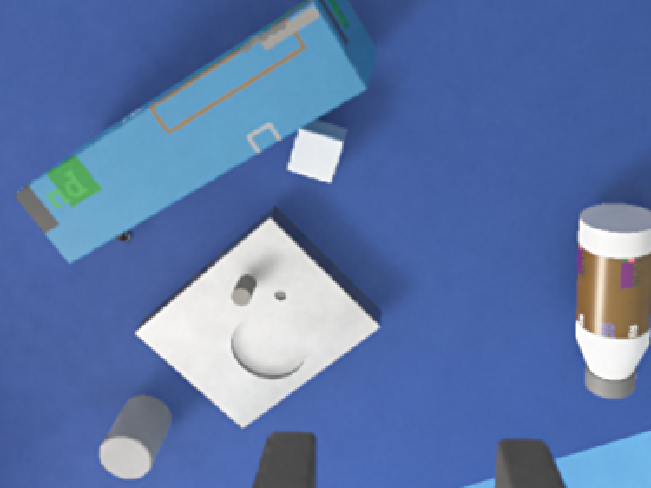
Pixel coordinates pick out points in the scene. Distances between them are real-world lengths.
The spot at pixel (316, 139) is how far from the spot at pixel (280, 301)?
4.4 in

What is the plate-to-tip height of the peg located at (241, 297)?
0.7 in

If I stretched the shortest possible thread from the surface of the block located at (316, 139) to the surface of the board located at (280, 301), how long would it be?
1.4 in

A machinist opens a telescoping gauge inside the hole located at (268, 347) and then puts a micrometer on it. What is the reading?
2.0 in

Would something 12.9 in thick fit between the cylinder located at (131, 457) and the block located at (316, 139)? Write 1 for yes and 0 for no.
0

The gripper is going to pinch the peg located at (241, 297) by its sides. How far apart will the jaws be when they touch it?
0.5 in

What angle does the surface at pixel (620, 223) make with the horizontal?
90°

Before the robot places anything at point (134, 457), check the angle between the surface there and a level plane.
0°

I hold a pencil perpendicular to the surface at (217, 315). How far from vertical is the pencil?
0°

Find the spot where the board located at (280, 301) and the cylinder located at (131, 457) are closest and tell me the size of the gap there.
1.7 in

